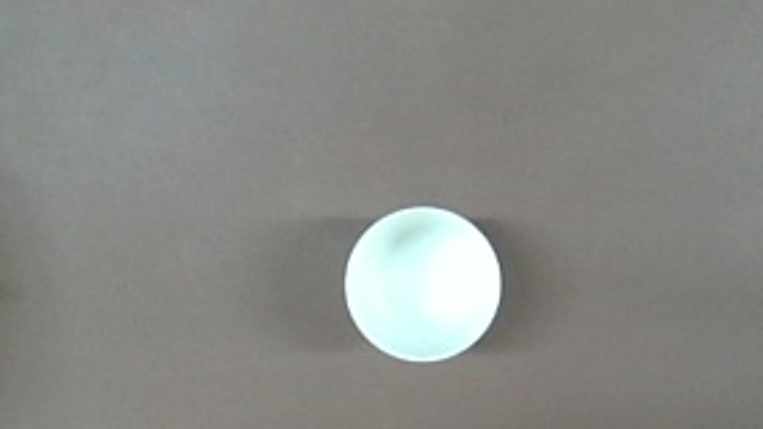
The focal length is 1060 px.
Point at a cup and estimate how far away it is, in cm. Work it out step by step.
Location: (422, 283)
Edge pixels: (367, 229), (477, 338)
Size in the image = sqrt((477 - 367)**2 + (338 - 229)**2) = 155 px
Real size ~ 7.8 cm
Distance from the camera = focal length * real size / size in the image = 1060 * 7.8 / 155 = 53.3 cm
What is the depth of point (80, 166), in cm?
60.7
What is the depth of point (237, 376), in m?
0.620
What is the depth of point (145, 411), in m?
0.625
